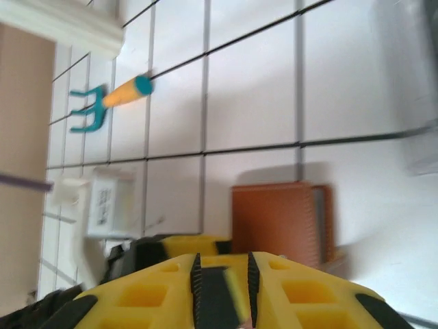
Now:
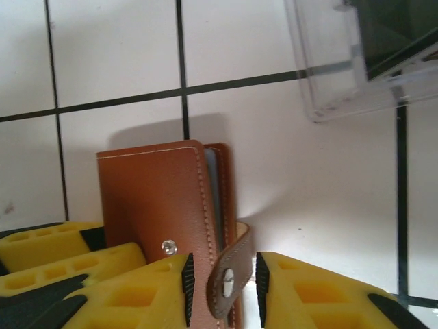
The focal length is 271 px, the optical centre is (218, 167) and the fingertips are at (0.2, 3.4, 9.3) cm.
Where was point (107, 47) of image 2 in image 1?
[243, 111]
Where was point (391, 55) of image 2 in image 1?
out of view
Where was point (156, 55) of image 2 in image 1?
[278, 117]
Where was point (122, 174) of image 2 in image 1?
[250, 202]
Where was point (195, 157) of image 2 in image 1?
[305, 194]
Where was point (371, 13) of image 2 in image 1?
out of view
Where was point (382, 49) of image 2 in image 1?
out of view
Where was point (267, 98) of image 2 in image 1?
[368, 152]
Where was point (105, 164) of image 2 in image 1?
[238, 194]
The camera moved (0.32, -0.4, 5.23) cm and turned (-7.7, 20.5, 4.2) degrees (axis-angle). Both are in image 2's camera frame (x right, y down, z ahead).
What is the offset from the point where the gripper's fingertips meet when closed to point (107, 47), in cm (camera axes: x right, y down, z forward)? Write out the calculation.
Same point in image 1: (243, 111)
Lens distortion: small
With the camera's turn undone = (243, 111) rotated by (7.7, -20.5, -4.2) degrees = (137, 71)
Parallax in x = 137 - 107 = 30 px
Pixels from centre = 137 - 218 = -81 px
Depth = (focal length × move right - pixels from centre × move ahead) / parallax = (271 × 0.32 - (-81) × 5.23) / 30 = (86.72 - (-423.63)) / 30 = 510.35 / 30 = 17.0 cm
Right of the camera ≈ -7.1 cm
Down from the camera ≈ -7.6 cm
From the fingertips = (right, down, depth) - fingertips = (-7.1, -7.6, 17.0) - (0.2, 3.4, 9.3) = (-7.3, -11.0, 7.7) cm
Between the fingers? no
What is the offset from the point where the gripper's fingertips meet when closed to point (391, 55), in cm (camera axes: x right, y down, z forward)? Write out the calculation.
Same point in image 1: out of view, so can't triangulate
Depth by eye ≈ 8.3 cm
Right of the camera = (x - centre x) × depth / focal length = (391 - 218) × 8.3 / 271 = 5.3 cm
Down from the camera = (y - centre y) × depth / focal length = (55 - 167) × 8.3 / 271 = -3.4 cm
From the fingertips = (right, down, depth) - fingertips = (5.3, -3.4, 8.3) - (0.2, 3.4, 9.3) = (5.1, -6.8, -1.0) cm
Between the fingers? no
